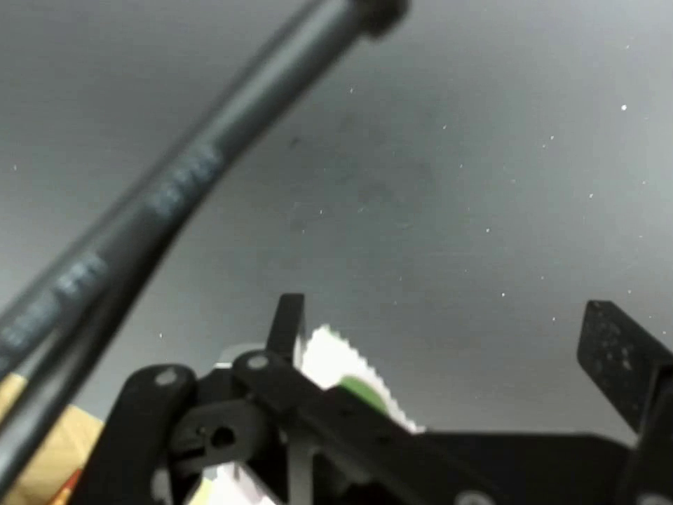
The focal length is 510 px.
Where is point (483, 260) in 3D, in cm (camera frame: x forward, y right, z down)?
(38.4, 11.1, 0.6)

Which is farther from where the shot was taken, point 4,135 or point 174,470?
point 4,135

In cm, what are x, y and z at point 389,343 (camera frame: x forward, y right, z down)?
(42.7, 4.4, 7.6)

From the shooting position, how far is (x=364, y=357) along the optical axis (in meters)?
0.436

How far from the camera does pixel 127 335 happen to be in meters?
0.449

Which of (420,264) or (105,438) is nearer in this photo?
(105,438)

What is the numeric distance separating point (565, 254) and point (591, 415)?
0.536 ft

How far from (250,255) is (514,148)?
0.209 metres

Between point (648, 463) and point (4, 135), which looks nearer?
point (648, 463)

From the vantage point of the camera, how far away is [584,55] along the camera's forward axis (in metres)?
0.313

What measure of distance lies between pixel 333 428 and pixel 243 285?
0.337 meters

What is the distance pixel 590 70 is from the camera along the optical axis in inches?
12.48

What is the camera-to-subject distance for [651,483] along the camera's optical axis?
7.2 cm

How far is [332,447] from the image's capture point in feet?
0.279

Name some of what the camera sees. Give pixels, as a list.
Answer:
- thick cable [178, 189]

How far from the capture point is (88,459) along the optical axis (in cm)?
8.6

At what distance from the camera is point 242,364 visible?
114mm

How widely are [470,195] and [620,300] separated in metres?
0.147
